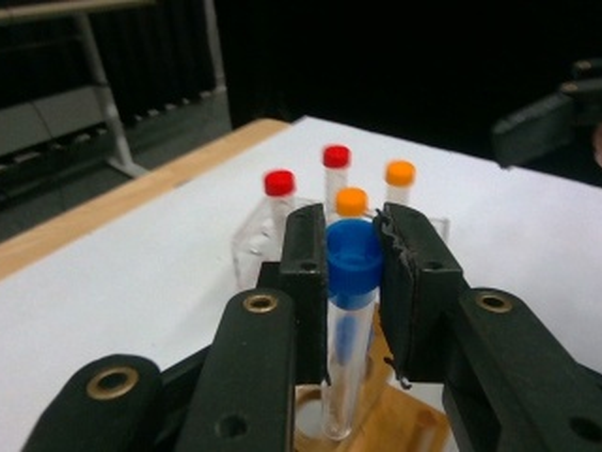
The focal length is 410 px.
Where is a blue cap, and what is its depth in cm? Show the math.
Position in the image: (354, 247)
Edges: (352, 219), (356, 294)
Apparent size = sqrt((356 - 352)**2 + (294 - 219)**2) = 75 px
Physical size ~ 1.7 cm
Distance = focal length * physical size / apparent size = 410 * 1.7 / 75 = 9.3 cm
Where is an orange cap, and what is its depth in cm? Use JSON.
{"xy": [401, 172], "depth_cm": 29.0}
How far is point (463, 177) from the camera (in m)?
0.518
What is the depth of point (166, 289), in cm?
36.9
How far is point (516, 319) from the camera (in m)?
0.065
